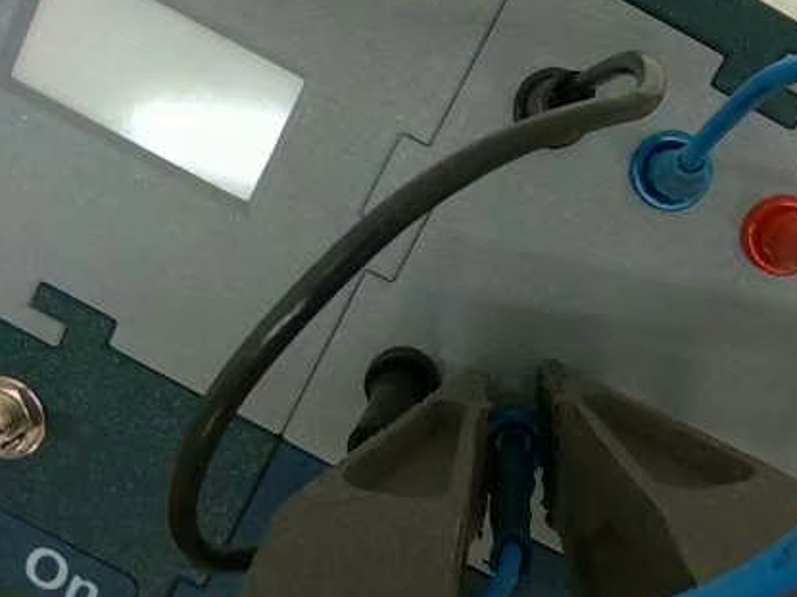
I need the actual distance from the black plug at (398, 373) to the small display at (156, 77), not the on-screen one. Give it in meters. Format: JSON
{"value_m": 0.067}
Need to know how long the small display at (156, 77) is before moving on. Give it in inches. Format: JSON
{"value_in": 1.9}
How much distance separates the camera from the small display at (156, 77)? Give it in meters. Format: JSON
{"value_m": 0.144}
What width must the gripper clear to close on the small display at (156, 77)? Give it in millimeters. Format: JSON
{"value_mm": 25}
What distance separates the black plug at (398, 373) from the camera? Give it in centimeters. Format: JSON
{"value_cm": 14.2}
